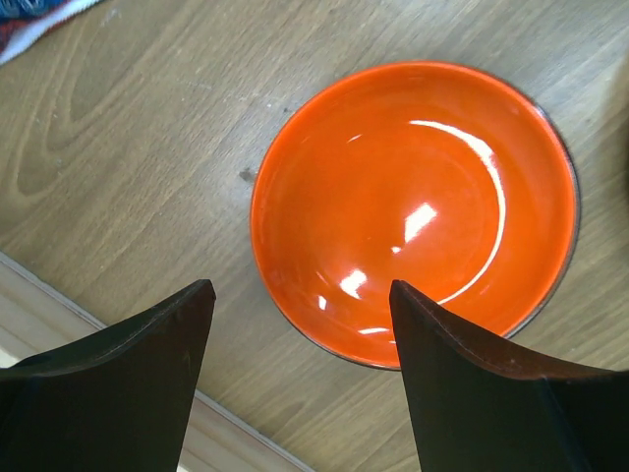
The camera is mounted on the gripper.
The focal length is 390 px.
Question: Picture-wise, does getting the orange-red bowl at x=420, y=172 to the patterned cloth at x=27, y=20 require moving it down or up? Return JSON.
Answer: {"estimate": "up"}

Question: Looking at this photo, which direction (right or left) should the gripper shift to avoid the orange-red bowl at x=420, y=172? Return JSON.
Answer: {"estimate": "left"}

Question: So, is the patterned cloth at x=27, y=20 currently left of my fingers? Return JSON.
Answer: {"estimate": true}

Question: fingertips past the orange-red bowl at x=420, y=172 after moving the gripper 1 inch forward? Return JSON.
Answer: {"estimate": false}

